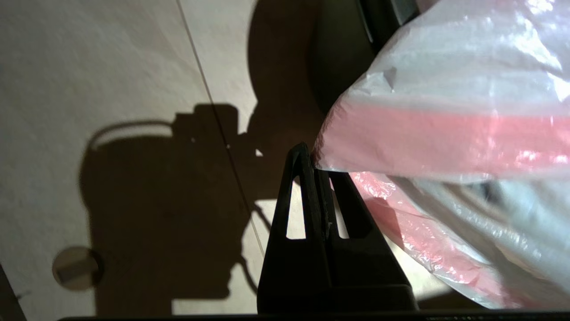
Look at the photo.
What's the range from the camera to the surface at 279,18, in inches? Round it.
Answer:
14 in
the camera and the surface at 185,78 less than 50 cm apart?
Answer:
yep
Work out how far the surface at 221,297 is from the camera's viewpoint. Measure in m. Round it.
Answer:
0.37 m
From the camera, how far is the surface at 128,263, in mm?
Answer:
356 mm
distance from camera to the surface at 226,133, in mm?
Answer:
354 mm
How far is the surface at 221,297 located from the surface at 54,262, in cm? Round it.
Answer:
20 cm
